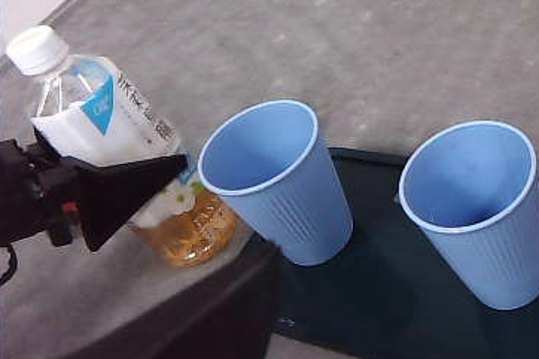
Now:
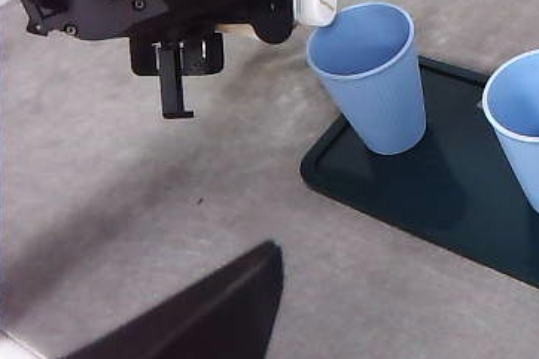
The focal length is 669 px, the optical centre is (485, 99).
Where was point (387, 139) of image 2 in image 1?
[309, 248]
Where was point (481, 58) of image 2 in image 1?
[406, 139]
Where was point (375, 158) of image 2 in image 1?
[300, 272]
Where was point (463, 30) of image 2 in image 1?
[384, 112]
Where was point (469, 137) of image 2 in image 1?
[401, 230]
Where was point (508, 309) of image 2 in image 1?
out of view
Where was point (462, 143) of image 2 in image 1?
[394, 238]
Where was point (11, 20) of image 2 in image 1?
out of view
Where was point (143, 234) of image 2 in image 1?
out of view
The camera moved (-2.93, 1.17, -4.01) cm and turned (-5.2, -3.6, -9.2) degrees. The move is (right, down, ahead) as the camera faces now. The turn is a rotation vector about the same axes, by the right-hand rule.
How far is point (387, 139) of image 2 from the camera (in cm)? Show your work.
Same point in image 1: (309, 248)
Lens distortion: small
With the camera's turn undone = (309, 248) rotated by (5.2, 3.6, 9.2) degrees = (339, 158)
Shift in x = 339 - 387 = -48 px
Pixels from centre = 339 - 485 = -146 px
Depth = (focal length * move right - pixels from centre * move ahead) / shift = (669 * (-2.93) - (-146) * (-4.01)) / (-48) = (-1960.17 - 585.46) / (-48) = -2545.63 / (-48) = 53.0 cm
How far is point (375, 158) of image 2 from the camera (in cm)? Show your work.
Same point in image 1: (300, 272)
Lens distortion: small
With the camera's turn undone = (300, 272) rotated by (5.2, 3.6, 9.2) degrees = (328, 179)
Shift in x = 328 - 375 = -47 px
Pixels from centre = 328 - 485 = -157 px
Depth = (focal length * move right - pixels from centre * move ahead) / shift = (669 * (-2.93) - (-157) * (-4.01)) / (-47) = (-1960.17 - 629.57) / (-47) = -2589.74 / (-47) = 55.1 cm
